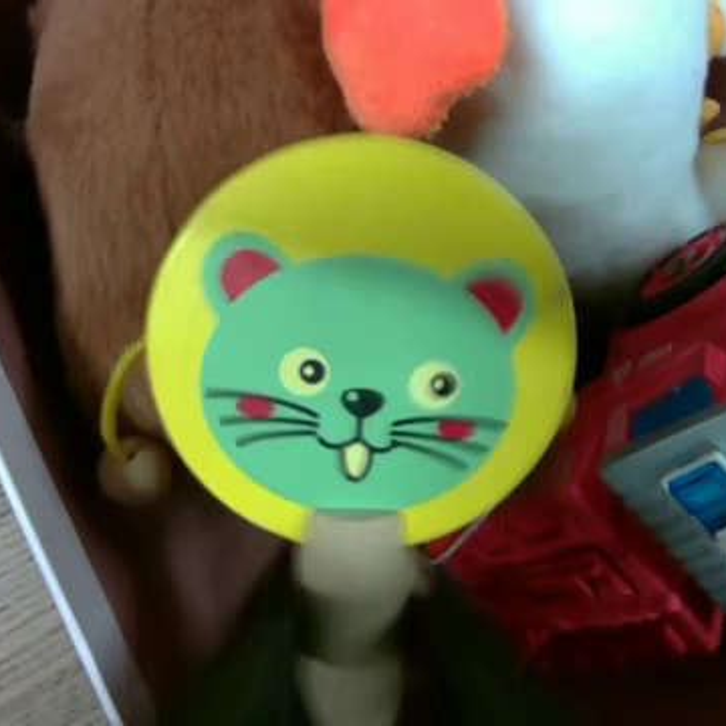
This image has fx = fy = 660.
Give the pixel coordinates of the brown plush. Format: JSON -> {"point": [156, 164]}
